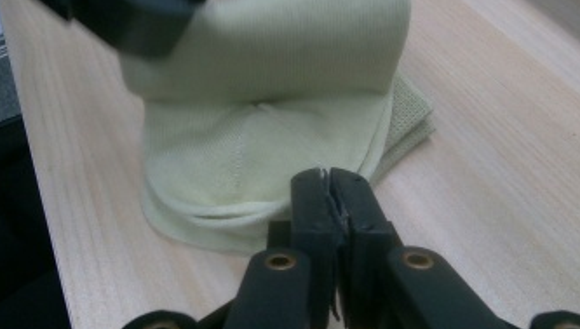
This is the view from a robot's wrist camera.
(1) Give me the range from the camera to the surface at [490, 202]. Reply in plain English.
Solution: The surface at [490, 202] is at a depth of 124mm.
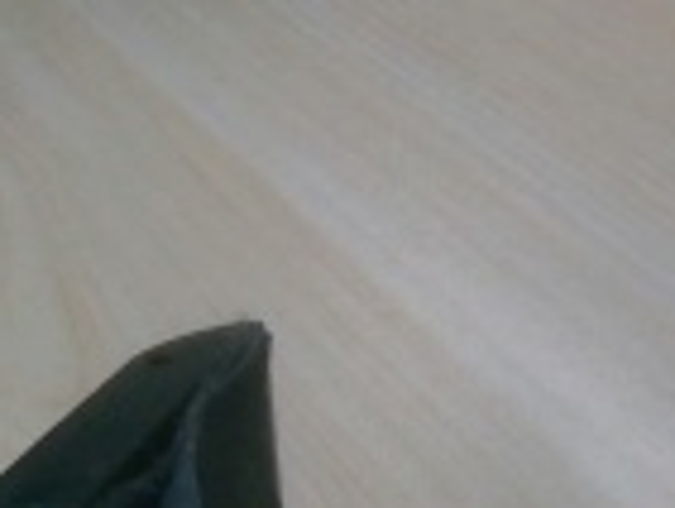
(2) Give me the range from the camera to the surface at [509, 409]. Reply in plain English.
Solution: The surface at [509, 409] is at a depth of 151mm.
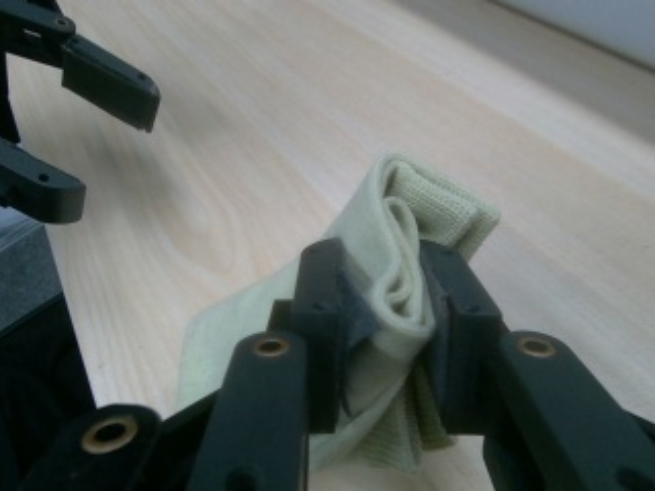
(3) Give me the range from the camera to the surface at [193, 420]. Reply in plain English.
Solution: The surface at [193, 420] is at a depth of 62mm.
